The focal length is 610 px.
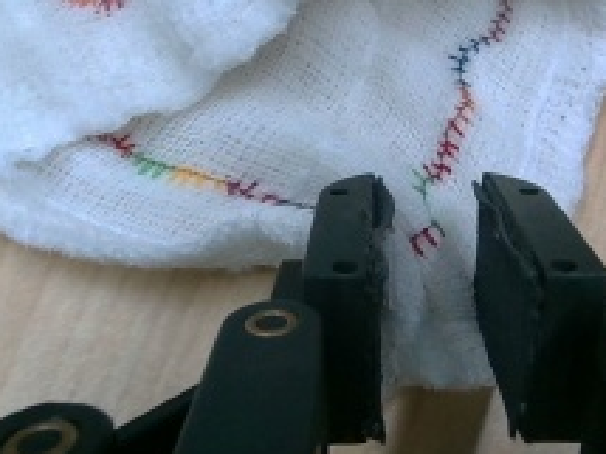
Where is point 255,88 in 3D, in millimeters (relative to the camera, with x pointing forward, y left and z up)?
(111, 8, 24)

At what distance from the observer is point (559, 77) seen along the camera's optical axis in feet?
0.366

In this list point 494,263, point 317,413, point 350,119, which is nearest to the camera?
point 317,413

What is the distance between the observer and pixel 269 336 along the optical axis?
0.069 meters

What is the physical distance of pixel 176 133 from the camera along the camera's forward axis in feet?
0.361

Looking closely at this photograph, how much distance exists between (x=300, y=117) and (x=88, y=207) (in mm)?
39

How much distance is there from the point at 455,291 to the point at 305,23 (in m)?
0.055

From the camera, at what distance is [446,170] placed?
0.106 m

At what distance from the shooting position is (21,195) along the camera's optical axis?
111 mm

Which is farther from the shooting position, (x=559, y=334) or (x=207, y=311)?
(x=207, y=311)

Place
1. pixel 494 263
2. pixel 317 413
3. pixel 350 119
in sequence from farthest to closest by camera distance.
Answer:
pixel 350 119 → pixel 494 263 → pixel 317 413

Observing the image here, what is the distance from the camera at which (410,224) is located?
0.102 metres

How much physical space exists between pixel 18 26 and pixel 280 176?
0.177ft

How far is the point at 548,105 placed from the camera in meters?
0.110

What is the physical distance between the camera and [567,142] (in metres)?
0.107

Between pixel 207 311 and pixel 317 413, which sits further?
pixel 207 311

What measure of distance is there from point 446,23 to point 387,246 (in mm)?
46

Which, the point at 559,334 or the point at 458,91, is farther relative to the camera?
the point at 458,91

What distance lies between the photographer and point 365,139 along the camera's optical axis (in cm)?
10.8

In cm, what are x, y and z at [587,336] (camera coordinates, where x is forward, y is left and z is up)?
(7.0, -3.5, -1.3)

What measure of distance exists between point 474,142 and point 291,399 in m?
0.066

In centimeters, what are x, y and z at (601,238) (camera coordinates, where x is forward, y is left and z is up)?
(11.0, -5.7, -0.2)

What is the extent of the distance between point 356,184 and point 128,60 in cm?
4.7
